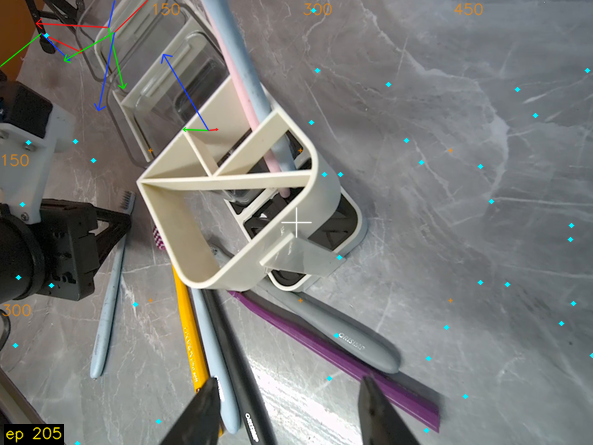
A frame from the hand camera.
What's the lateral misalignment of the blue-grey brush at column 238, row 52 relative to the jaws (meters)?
left by 0.017 metres

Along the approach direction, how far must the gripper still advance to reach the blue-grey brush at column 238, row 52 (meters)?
0.044 metres

